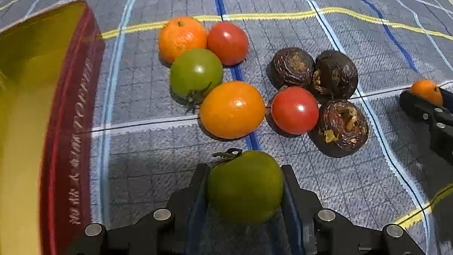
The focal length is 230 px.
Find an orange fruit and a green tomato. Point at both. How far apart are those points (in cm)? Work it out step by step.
Orange fruit: at (232, 110), depth ≈ 13.1 cm
Green tomato: at (196, 73), depth ≈ 14.1 cm
Gap in the image plane ≈ 3.2 cm
Depth gap = 14.1 − 13.1 = 1.0 cm
Straight-line distance = √(gap in the image plane² + depth gap²) = √(3.2² + 1.0²) = 3.4 cm
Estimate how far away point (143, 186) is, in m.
0.129
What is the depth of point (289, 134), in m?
0.157
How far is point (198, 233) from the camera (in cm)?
8.0
